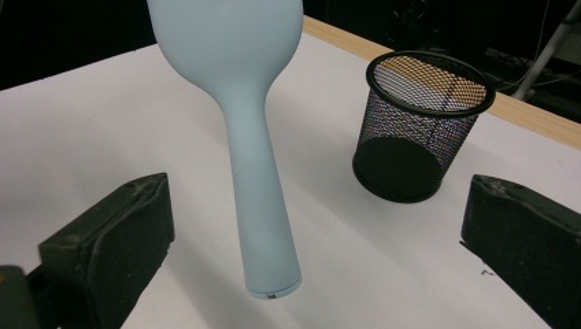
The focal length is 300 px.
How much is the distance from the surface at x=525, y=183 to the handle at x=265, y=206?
26.4 cm
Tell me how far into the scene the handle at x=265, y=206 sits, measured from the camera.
14.7 cm
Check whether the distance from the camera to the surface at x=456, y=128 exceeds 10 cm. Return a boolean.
True
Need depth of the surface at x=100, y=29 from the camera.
66.3 cm
